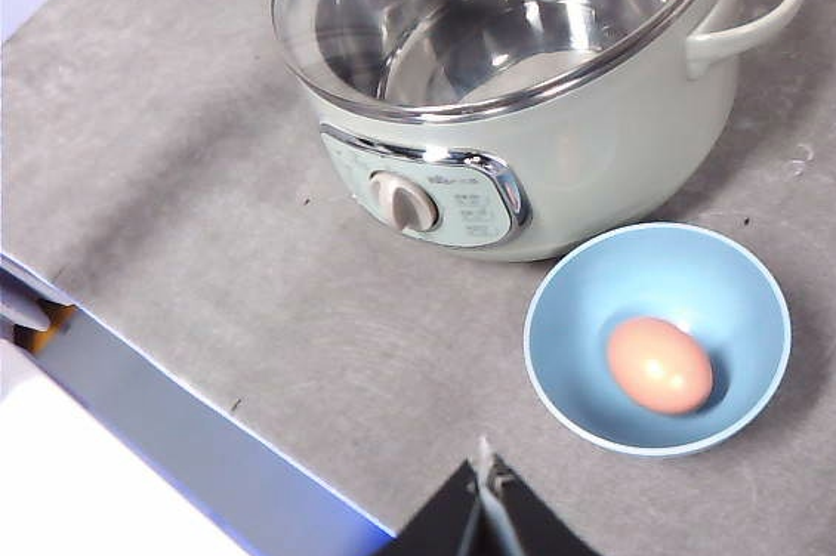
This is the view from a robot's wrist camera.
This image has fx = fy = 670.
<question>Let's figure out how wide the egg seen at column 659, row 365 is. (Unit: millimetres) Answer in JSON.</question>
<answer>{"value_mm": 56}</answer>
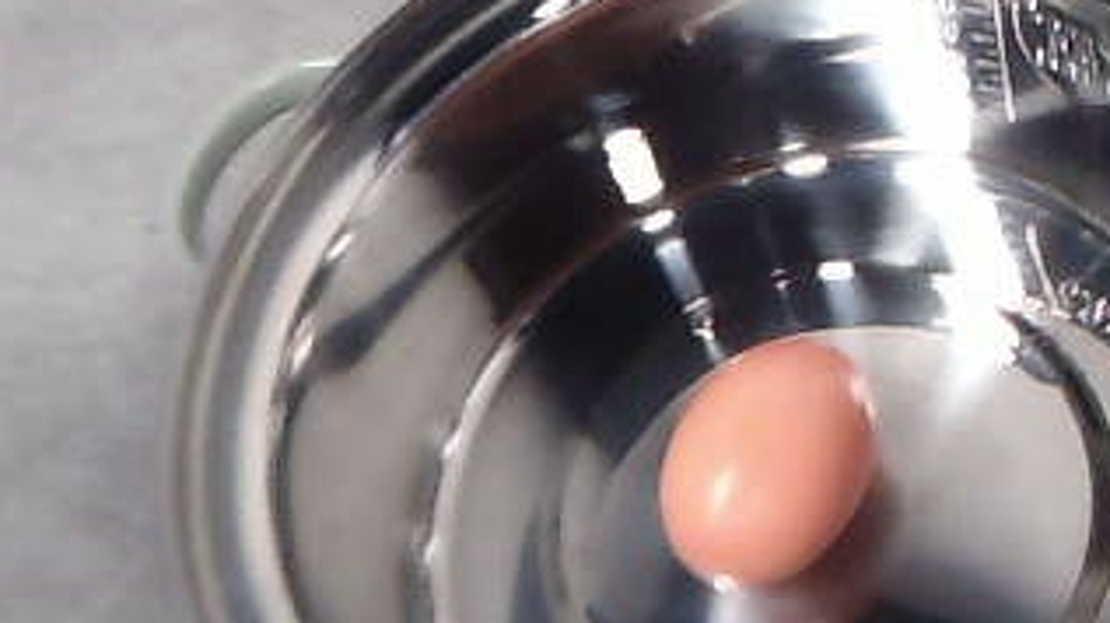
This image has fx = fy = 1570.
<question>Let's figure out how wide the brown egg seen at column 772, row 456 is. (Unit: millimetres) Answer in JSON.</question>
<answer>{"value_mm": 42}</answer>
